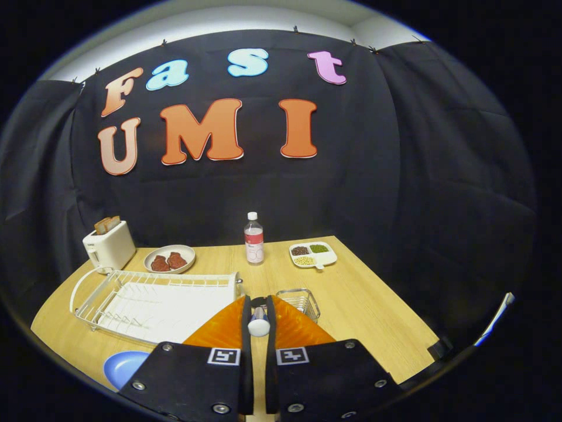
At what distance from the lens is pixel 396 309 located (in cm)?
34.7

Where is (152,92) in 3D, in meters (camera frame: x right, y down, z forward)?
(-0.530, -0.612, 0.534)

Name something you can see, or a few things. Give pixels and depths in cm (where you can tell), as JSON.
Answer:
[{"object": "water bottle", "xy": [254, 239]}, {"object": "wire basket", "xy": [300, 302]}, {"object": "bowl", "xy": [169, 259], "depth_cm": 56.7}, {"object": "blue plate", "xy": [123, 367]}, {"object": "spoon", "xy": [259, 324], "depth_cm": 9.3}, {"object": "white toaster", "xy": [109, 247], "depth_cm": 42.5}]

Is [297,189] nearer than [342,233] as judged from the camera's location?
Yes

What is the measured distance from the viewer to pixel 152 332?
257mm

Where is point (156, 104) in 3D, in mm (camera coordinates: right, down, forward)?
(-502, -535, 562)

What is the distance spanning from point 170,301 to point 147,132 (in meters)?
0.746

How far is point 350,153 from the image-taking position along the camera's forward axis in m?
0.778

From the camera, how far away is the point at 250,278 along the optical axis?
529mm

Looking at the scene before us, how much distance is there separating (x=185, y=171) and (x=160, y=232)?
1.138 feet

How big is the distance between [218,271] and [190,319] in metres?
0.233

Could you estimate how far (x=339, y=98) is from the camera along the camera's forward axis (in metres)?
0.690

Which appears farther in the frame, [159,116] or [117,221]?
[159,116]

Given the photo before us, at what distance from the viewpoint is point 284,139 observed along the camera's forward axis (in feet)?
2.353

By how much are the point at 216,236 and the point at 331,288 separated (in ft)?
1.780

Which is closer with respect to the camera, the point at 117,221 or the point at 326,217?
the point at 117,221

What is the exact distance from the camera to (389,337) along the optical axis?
25.9cm

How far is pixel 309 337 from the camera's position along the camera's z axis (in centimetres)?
7.9
